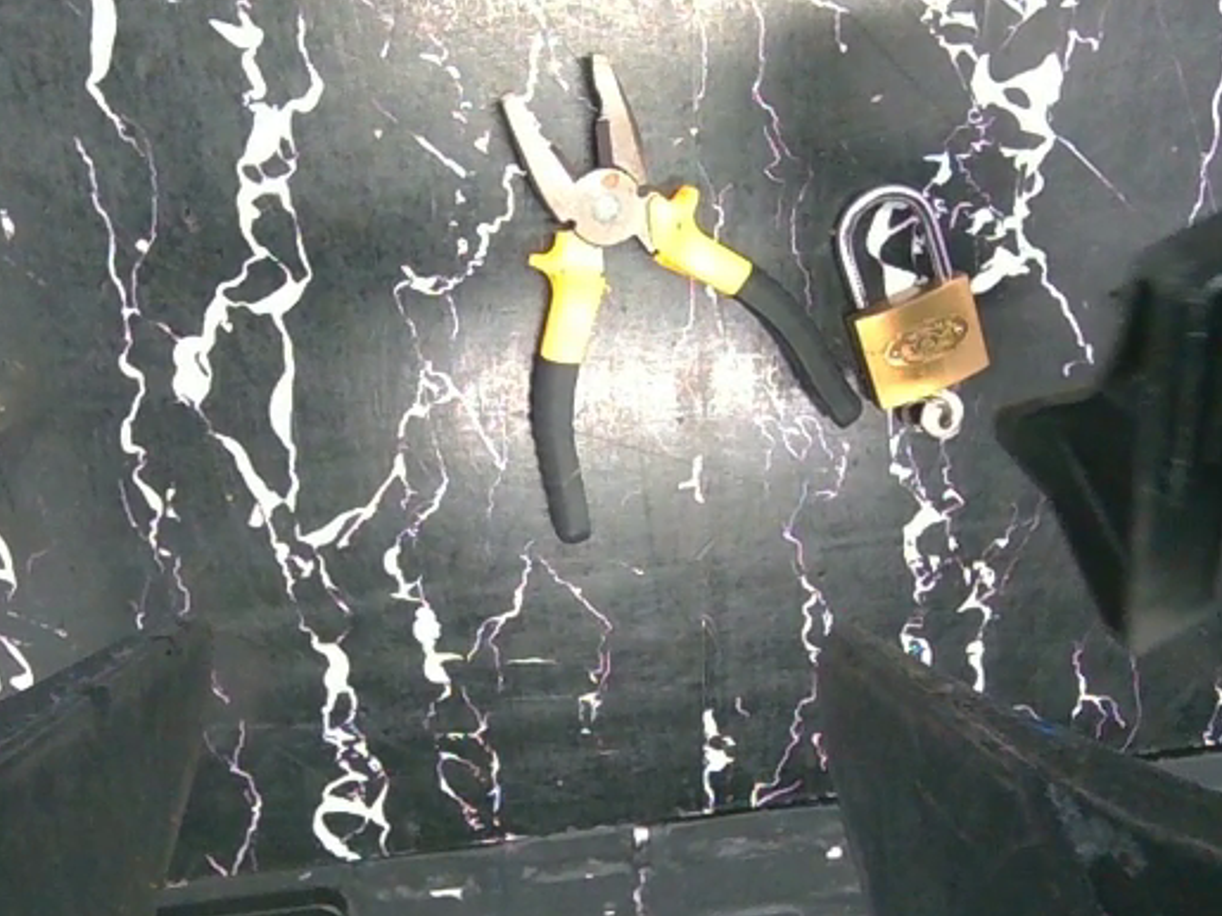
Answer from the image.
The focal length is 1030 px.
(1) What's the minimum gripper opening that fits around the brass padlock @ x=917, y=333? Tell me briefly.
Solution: roughly 3.8 centimetres
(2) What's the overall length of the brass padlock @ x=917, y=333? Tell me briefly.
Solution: Roughly 8.2 centimetres at its longest.
